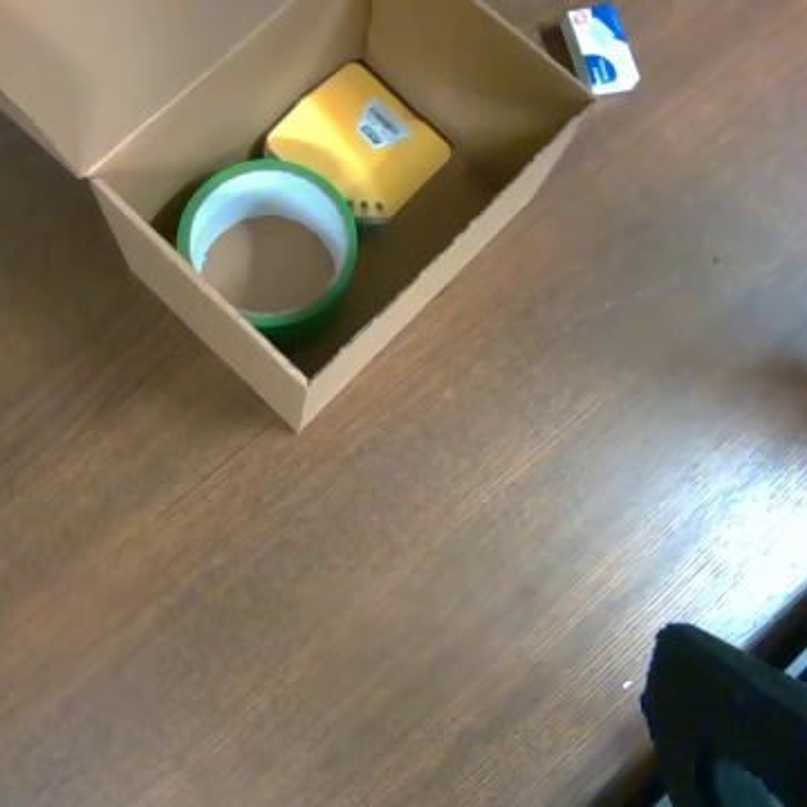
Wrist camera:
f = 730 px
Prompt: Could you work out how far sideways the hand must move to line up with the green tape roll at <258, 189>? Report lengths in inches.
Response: left by 0.9 in

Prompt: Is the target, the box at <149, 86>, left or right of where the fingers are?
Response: left

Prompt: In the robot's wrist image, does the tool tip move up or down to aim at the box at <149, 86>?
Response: up

